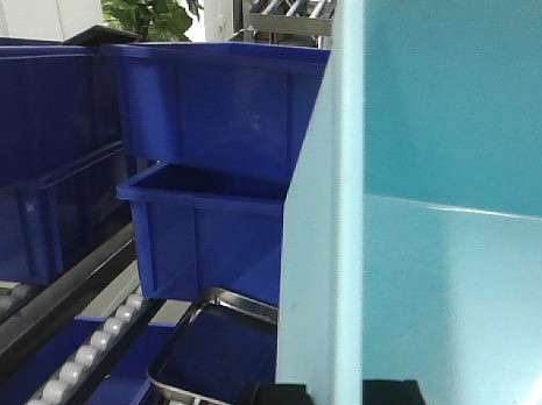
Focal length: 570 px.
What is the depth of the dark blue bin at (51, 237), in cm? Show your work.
True size ≈ 13.1 cm
Edges: (32, 182), (62, 270)
Size in the image = sqrt((62 - 32)^2 + (270 - 182)^2) = 93 px
Depth = focal length * true size / size in the image = 570 * 13.1 / 93 = 80.3 cm
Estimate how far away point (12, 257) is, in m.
0.812
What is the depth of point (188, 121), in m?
0.806
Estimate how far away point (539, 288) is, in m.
0.231
